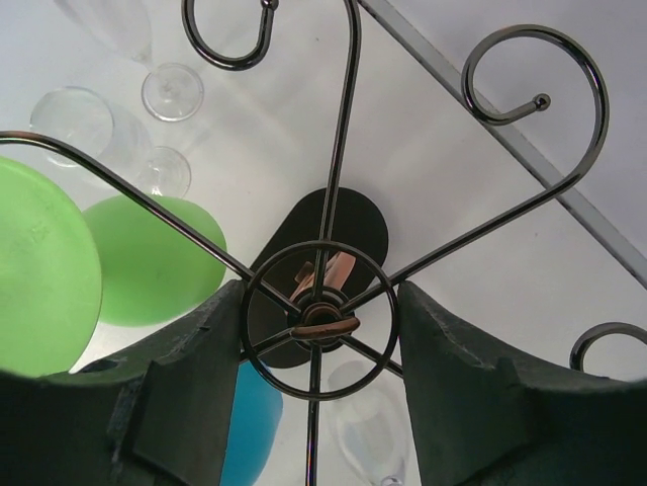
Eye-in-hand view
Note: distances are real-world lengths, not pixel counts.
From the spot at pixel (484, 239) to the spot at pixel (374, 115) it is 20.1 cm.
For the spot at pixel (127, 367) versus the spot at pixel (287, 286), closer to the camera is the spot at pixel (127, 367).
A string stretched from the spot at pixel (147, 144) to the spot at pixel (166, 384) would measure 44.6 cm.
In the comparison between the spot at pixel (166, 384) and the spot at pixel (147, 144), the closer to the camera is the spot at pixel (166, 384).
